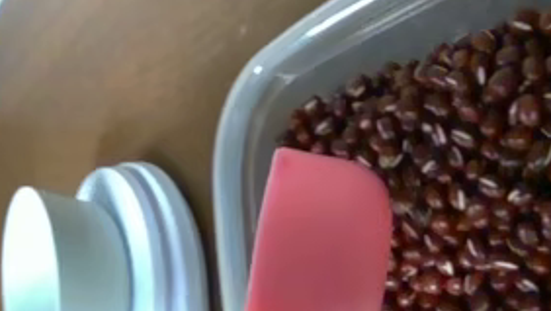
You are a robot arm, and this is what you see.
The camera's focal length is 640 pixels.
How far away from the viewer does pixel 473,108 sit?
I'd say 167 mm.

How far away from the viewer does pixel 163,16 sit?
I'd say 423 mm.

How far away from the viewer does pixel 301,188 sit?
I'd say 120 mm.

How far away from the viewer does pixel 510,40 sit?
I'd say 163 mm.

